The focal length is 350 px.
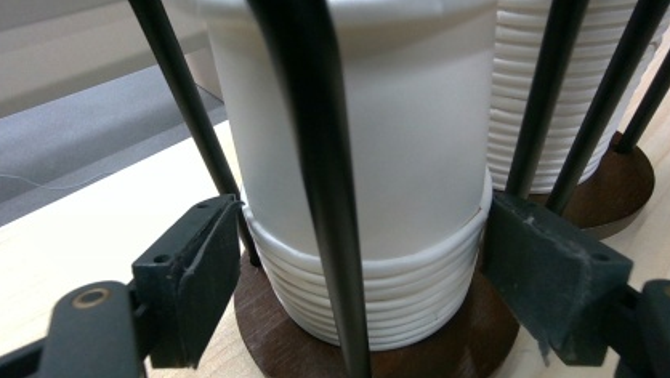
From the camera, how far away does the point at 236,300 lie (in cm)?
12.9

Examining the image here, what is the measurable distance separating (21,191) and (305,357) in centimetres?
166.1

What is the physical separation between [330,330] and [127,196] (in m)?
0.16

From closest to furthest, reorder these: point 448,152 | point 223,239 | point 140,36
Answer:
point 448,152, point 223,239, point 140,36

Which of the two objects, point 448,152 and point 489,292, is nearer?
point 448,152

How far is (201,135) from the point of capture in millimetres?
99

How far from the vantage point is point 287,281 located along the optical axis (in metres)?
0.08

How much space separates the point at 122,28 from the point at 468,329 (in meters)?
1.45

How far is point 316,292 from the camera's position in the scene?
79 mm

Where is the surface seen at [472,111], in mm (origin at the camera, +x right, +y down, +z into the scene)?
(23, -13, 59)

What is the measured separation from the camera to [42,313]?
0.15 metres

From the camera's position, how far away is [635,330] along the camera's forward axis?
0.190 ft

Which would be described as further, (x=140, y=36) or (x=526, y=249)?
(x=140, y=36)

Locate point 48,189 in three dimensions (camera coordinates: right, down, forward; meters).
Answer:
(-1.068, 0.003, 1.288)

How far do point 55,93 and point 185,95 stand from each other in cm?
144.6

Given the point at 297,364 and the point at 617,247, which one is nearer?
the point at 297,364

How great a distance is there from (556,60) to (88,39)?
4.771 ft

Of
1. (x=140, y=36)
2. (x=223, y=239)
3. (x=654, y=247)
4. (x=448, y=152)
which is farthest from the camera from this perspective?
(x=140, y=36)

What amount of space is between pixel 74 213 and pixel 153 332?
176 millimetres

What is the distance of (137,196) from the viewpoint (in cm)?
20.4

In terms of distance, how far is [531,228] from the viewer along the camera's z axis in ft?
0.24

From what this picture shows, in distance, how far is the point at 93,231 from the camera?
18.3 centimetres

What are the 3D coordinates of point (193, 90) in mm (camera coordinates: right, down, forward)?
(-38, -26, 92)
